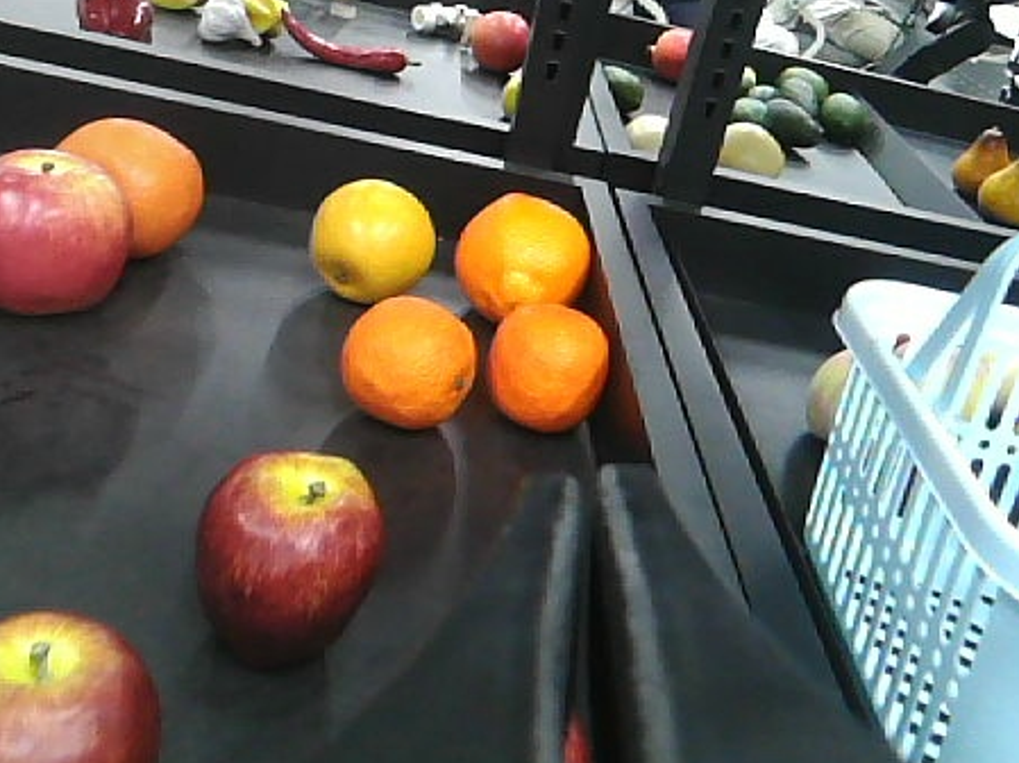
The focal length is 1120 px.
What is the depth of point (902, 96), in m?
1.735
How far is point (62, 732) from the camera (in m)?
0.317
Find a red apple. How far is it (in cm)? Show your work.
Location: (37, 216)
Opposite edges: (39, 151), (39, 314)
Span in pixels = 314 - 151 = 163 px
Actual span ≈ 9.4 cm
Distance = focal length * actual span / span in pixels = 1120 * 9.4 / 163 = 64.6 cm
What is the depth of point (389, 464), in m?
0.606
